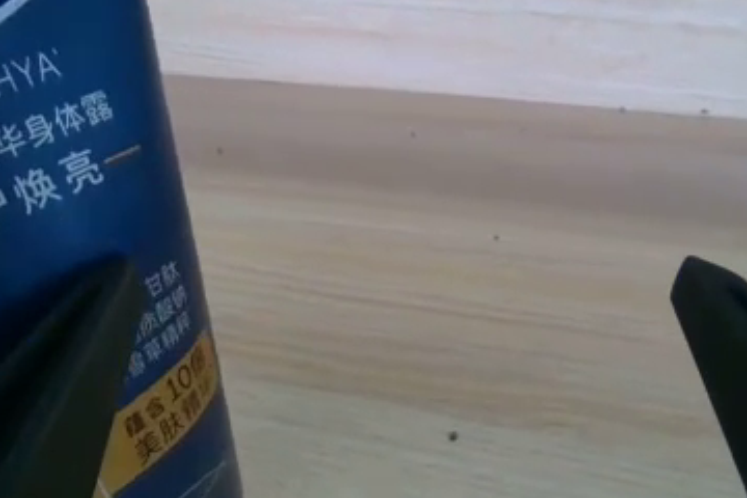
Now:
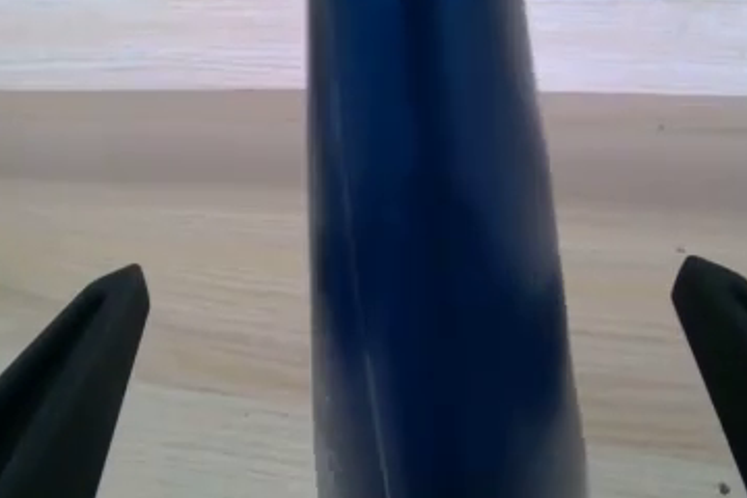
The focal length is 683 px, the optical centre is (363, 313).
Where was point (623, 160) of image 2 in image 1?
[473, 157]
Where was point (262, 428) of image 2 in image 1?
hidden
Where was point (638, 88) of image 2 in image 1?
[510, 94]
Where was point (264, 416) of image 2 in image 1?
hidden
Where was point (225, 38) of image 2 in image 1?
hidden
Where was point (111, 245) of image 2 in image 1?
out of view
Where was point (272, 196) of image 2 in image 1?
hidden
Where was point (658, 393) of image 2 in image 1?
[426, 354]
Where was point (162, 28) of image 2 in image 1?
hidden
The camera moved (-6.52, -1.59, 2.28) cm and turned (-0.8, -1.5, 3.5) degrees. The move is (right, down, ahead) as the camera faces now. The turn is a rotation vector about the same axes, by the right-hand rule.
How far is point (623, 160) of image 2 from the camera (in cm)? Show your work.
Same point in image 1: (473, 157)
Lens distortion: small
Without the rotation = (473, 157) rotated by (0.8, 1.5, -3.5) degrees = (482, 139)
Parallax in x = 482 - 623 = -141 px
Pixels from centre = 482 - 363 = 119 px
Depth = (focal length · move right - pixels from centre · move ahead) / parallax = (683 · (-6.52) - 119 · 2.28) / (-141) = (-4453.16 - 271.32) / (-141) = -4724.48 / (-141) = 33.5 cm
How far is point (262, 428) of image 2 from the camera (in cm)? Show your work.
Same point in image 1: hidden, so can't triangulate
Depth by eye ≈ 22.4 cm
